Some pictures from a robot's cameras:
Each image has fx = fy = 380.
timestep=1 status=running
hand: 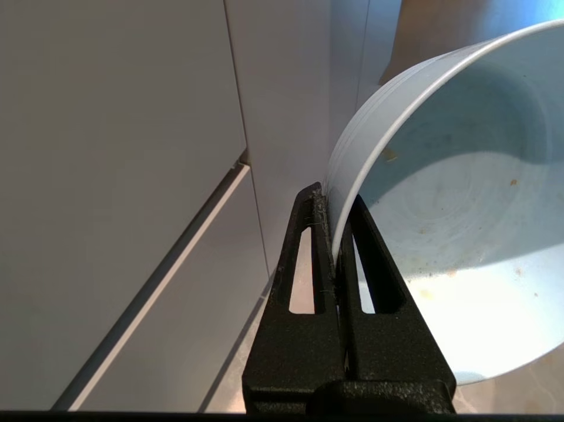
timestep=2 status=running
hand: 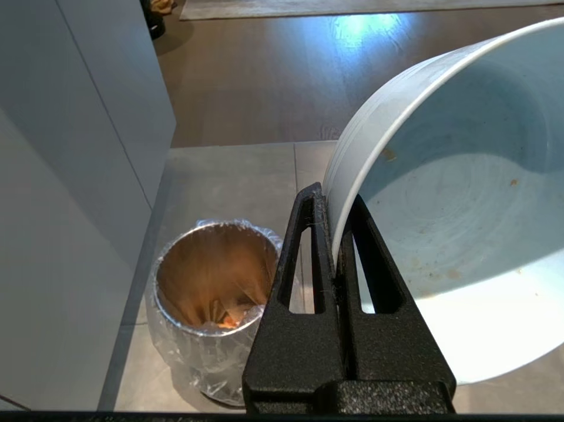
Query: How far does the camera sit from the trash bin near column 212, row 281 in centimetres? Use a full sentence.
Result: The z-distance from the camera to the trash bin near column 212, row 281 is 70.4 centimeters.
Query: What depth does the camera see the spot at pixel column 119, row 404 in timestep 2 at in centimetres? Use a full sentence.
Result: The spot at pixel column 119, row 404 in timestep 2 has a depth from the camera of 72.6 centimeters.
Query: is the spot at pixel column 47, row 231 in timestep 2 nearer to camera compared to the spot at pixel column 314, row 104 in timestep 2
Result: Yes
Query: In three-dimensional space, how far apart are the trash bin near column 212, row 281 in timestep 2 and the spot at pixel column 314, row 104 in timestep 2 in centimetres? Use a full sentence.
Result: The trash bin near column 212, row 281 in timestep 2 and the spot at pixel column 314, row 104 in timestep 2 sit about 86.6 centimeters from each other.
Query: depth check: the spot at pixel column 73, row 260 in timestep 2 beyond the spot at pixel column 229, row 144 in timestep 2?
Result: No
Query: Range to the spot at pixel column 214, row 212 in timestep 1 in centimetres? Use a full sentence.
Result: The photo places the spot at pixel column 214, row 212 in timestep 1 at a depth of 43.6 centimeters.
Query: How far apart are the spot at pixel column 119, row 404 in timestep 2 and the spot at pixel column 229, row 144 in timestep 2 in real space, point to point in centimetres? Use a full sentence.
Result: Measured in 3D, the distance from the spot at pixel column 119, row 404 in timestep 2 to the spot at pixel column 229, row 144 in timestep 2 is 78.0 centimeters.
